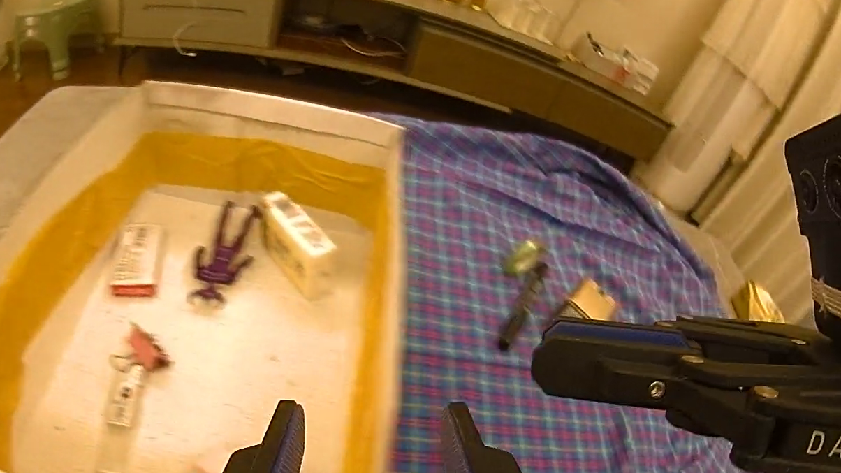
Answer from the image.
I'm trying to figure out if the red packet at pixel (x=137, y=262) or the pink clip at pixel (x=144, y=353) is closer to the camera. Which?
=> the pink clip
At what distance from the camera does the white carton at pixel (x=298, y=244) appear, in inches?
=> 12.2 inches
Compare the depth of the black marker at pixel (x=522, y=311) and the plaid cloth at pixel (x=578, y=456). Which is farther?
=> the black marker
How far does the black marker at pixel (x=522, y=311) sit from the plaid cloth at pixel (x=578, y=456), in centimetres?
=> 14.3 centimetres
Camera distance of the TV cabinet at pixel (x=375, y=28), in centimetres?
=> 149.2 centimetres
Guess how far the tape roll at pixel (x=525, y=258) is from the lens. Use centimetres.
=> 42.1 centimetres
